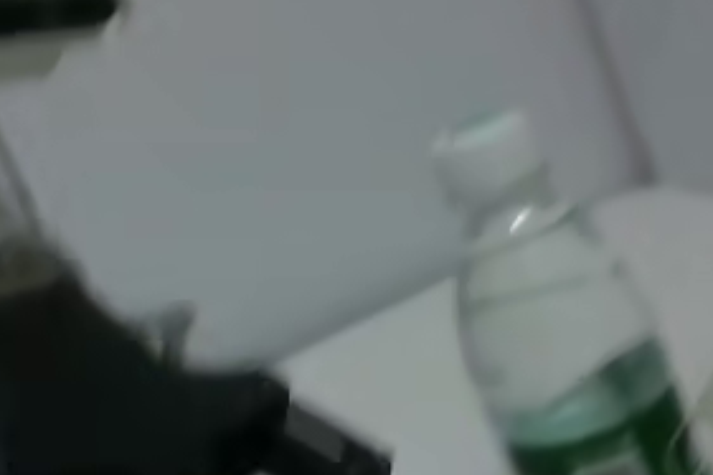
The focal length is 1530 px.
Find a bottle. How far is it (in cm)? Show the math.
Location: (559, 339)
Edge pixels: (492, 416), (663, 352)
Size in pixels = √((663 - 492)² + (416 - 352)²) = 183 px
Real size ≈ 5.5 cm
Depth = focal length × real size / size in pixels = 1530 × 5.5 / 183 = 46.0 cm
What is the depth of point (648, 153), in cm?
94.7
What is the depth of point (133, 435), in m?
0.43
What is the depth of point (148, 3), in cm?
87.6
